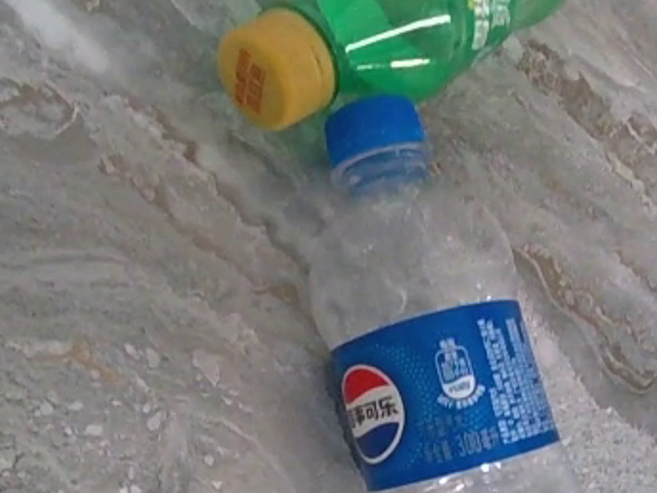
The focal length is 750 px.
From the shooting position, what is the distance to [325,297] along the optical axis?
8.52 inches

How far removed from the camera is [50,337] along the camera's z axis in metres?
0.196

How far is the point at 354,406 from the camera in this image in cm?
20.6

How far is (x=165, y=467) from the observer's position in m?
0.200

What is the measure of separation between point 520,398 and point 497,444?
0.014 metres

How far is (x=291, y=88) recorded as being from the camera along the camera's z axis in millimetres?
204

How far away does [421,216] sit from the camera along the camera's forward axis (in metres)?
0.213

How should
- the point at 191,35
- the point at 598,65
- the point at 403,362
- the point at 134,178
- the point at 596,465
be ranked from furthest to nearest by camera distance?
the point at 598,65 > the point at 596,465 > the point at 191,35 > the point at 134,178 > the point at 403,362

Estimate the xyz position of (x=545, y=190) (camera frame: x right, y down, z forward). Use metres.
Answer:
(0.091, -0.024, 0.308)

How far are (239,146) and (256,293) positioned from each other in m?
0.047

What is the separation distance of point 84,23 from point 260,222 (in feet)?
0.247

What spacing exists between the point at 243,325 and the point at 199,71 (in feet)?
0.264

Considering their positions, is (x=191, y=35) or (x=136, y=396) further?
(x=191, y=35)

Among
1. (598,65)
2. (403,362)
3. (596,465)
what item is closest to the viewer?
(403,362)

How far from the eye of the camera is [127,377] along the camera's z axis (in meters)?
0.202

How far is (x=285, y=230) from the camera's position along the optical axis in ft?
0.785

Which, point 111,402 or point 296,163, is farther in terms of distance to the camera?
point 296,163

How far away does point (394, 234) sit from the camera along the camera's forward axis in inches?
8.34

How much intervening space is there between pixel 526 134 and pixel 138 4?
16.2cm

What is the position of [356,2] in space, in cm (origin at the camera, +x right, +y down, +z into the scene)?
(0.8, -7.0, 21.8)

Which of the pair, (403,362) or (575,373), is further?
(575,373)

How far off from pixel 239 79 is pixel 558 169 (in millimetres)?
162

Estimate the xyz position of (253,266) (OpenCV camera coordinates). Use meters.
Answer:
(-0.022, 0.006, 0.230)
